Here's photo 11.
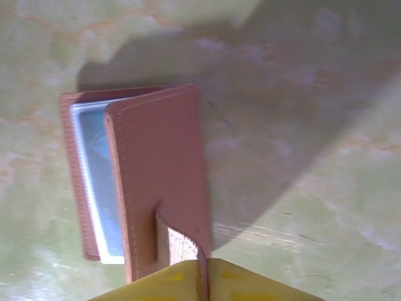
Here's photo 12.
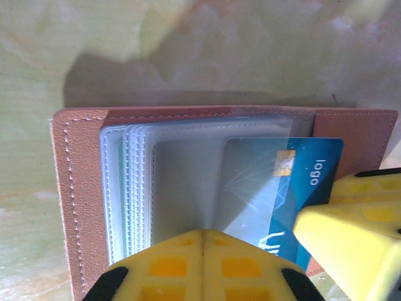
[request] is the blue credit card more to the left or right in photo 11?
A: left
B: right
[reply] A
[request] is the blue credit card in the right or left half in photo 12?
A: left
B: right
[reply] B
